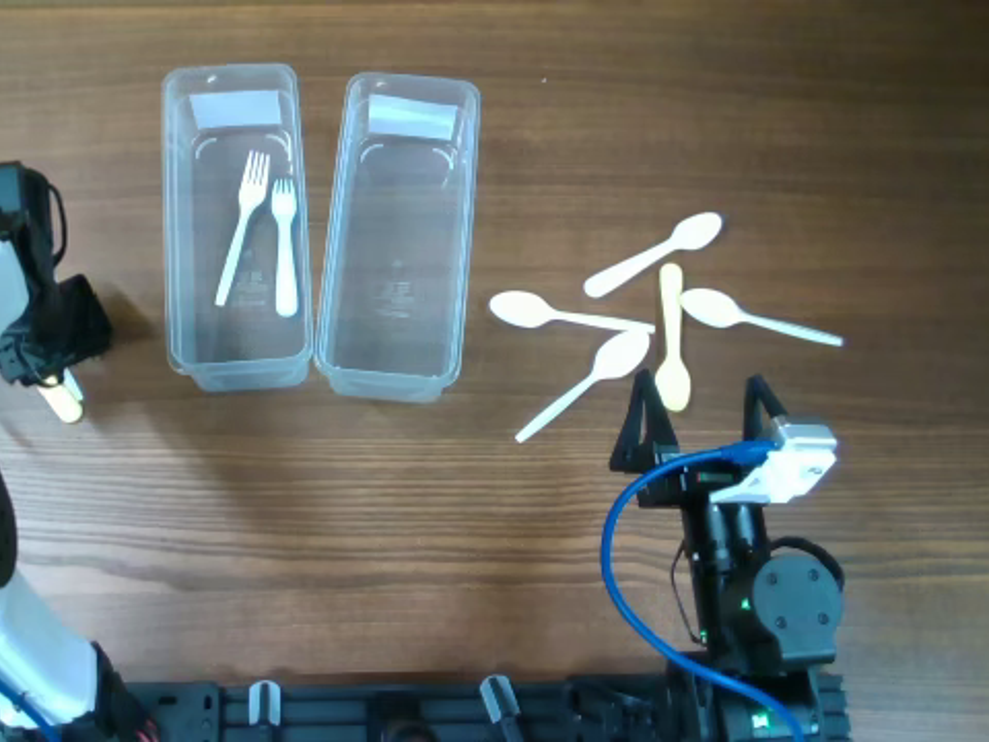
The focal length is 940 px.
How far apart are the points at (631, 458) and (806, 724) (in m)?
0.209
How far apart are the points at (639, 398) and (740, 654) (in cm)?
19.7
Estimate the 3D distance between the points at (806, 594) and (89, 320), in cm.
60.4
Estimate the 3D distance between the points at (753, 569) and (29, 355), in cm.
60.0
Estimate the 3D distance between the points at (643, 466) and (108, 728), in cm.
44.0
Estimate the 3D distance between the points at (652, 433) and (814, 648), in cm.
17.5
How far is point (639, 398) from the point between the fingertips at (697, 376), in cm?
5.5
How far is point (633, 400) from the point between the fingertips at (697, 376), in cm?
5.9
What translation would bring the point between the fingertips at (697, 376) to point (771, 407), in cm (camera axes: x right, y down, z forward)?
5.3, 2.4, -1.3
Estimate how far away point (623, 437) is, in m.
0.724
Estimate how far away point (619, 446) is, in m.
0.725
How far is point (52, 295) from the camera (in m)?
0.747
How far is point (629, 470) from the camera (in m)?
0.700
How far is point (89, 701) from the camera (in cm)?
67.2
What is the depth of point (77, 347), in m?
0.828
